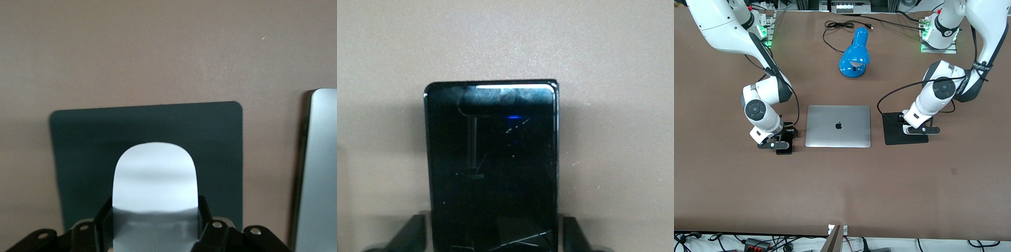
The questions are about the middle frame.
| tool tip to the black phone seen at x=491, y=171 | 4.9 cm |
